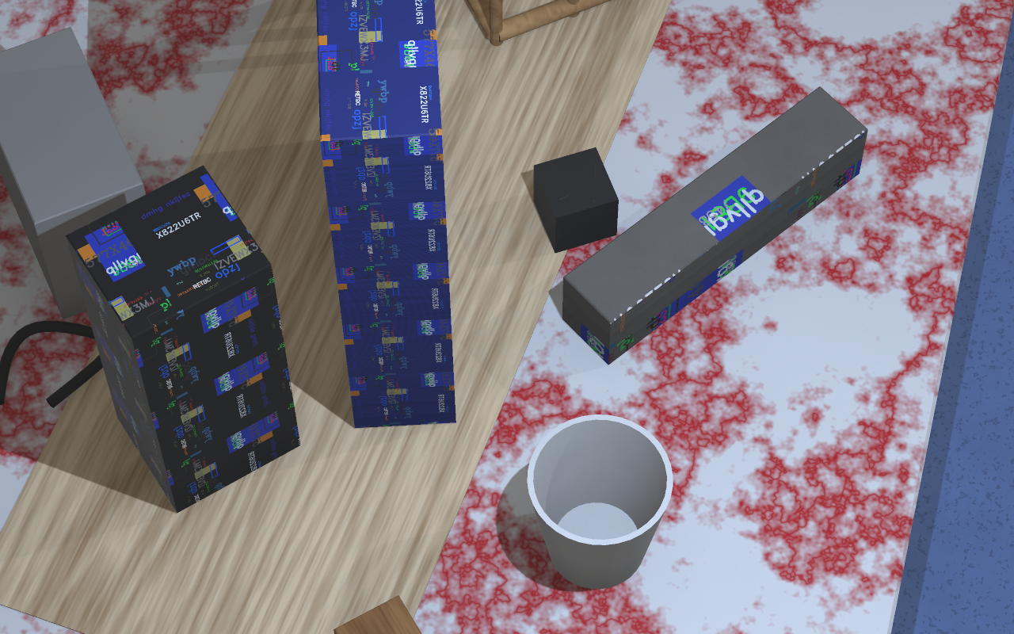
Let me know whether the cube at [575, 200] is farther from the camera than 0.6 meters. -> Yes.
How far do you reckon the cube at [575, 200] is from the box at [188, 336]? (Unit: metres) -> 0.27 meters.
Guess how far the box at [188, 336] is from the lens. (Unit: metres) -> 1.25 meters.
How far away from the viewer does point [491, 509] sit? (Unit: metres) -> 1.39 meters.
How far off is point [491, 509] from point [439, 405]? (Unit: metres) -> 0.06 meters.
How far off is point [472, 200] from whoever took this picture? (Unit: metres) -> 1.48 meters.
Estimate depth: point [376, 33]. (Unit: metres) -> 1.20 meters.
